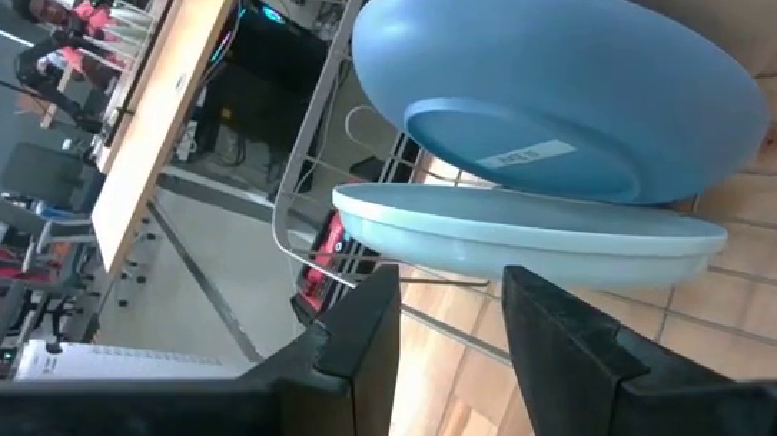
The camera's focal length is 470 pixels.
> Ignoring left-right and up-down, how far ahead of the fingers along the approach axis is the white plate located at <465, 232>?
about 49 mm
> Give the distance from the end effector fingertips to the blue plate located at <544, 83>.
about 83 mm
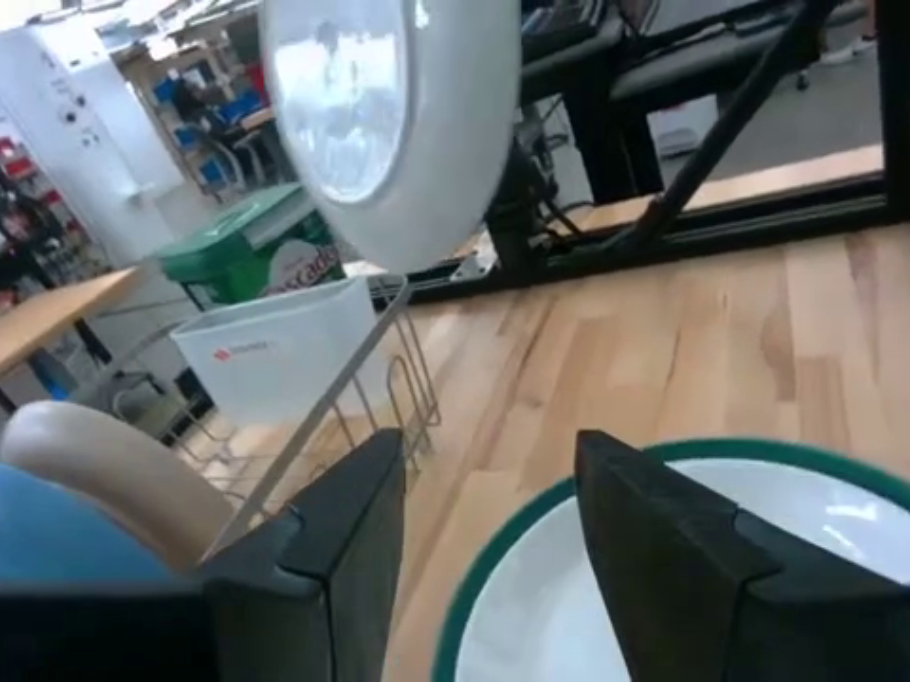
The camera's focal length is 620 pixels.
> Ignoring left-right and up-down, how far ahead of the fingers along the approach axis is the white plate located at <533, 635>?
about 145 mm
